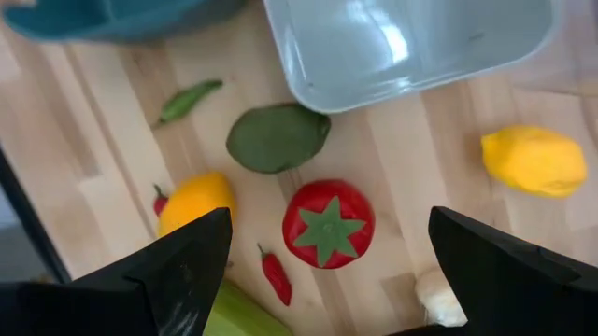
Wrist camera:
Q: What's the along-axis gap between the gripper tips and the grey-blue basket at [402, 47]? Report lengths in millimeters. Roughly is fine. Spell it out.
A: one hundred forty-five millimetres
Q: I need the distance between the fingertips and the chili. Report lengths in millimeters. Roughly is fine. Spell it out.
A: one hundred seventy-six millimetres
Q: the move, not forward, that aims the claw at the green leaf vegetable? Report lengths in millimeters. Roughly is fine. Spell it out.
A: left by twenty-seven millimetres; up by three millimetres
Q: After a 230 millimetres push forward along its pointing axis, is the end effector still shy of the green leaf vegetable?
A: no
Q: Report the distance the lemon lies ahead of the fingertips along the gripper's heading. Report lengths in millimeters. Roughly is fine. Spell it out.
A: ninety-five millimetres
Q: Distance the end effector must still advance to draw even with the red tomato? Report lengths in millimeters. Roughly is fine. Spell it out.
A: seventy-nine millimetres
